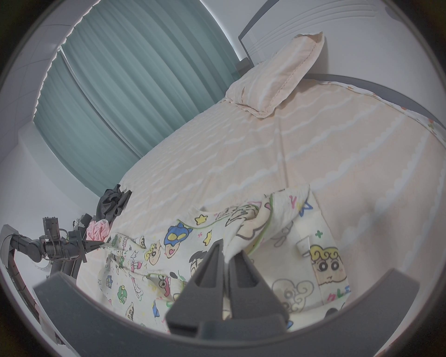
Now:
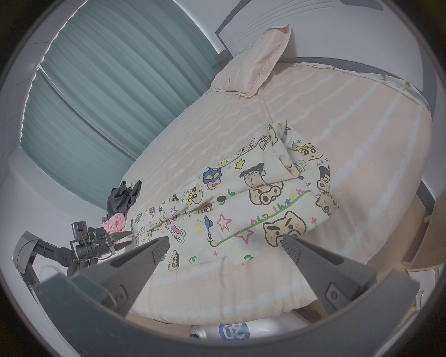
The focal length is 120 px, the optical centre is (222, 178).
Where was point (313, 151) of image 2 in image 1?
[335, 267]
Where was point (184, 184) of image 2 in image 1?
[157, 226]
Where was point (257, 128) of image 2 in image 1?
[259, 177]
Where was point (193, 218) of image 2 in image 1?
[150, 284]
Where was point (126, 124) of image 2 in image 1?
[136, 122]
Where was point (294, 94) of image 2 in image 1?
[324, 128]
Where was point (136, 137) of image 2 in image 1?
[144, 136]
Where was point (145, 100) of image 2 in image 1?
[157, 100]
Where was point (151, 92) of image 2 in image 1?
[165, 93]
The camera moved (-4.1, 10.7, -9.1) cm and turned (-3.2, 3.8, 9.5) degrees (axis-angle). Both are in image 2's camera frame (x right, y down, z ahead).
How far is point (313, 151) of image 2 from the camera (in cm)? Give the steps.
In image 1: (335, 267)
Lens distortion: too large to triangulate
Estimated depth ≈ 17.5 cm
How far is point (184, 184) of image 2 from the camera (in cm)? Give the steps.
In image 1: (157, 226)
Lens distortion: too large to triangulate
Estimated depth ≈ 34.1 cm
